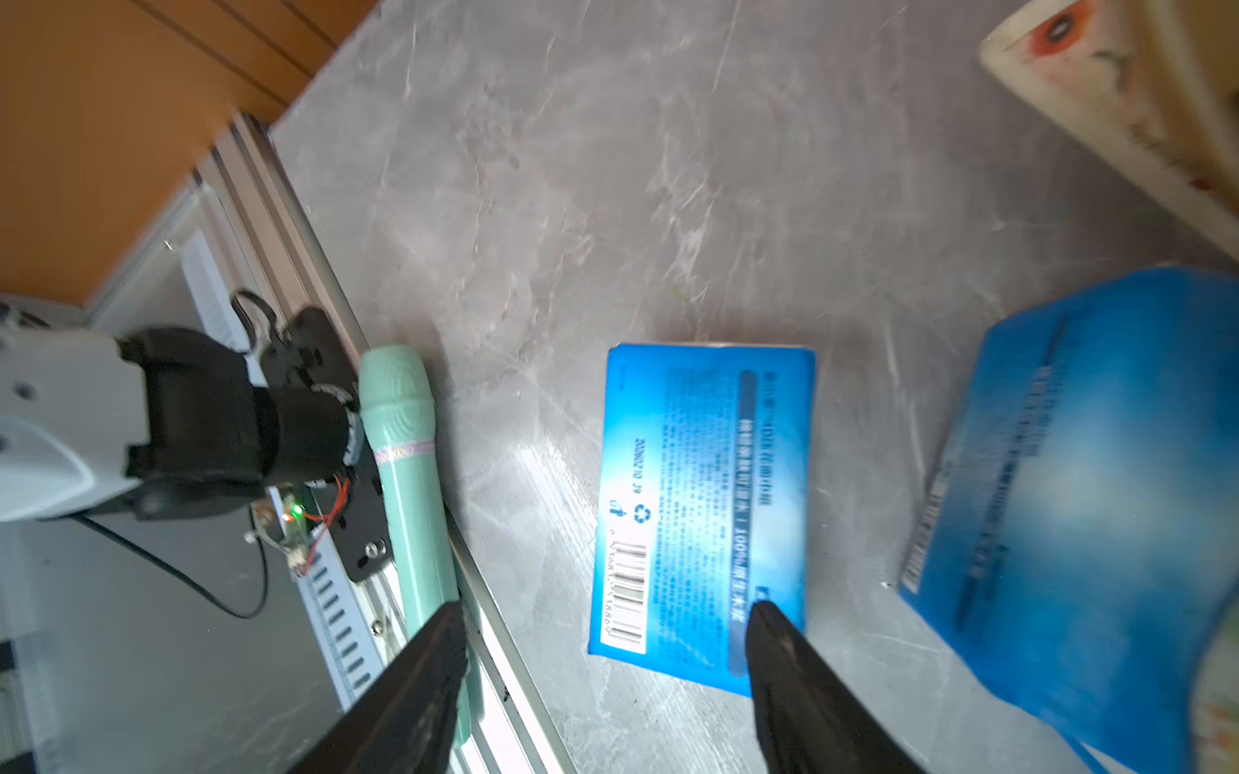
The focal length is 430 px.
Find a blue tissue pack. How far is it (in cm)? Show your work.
Position in the image: (703, 490)
Edges: (599, 510), (807, 524)
Apparent span = sqrt((807 - 599)**2 + (524 - 510)**2) = 208 px
True span ~ 8.3 cm
Distance = focal length * true span / apparent span = 430 * 8.3 / 208 = 17.2 cm
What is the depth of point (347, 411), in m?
0.313
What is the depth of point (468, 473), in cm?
29.5
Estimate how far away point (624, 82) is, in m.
0.288
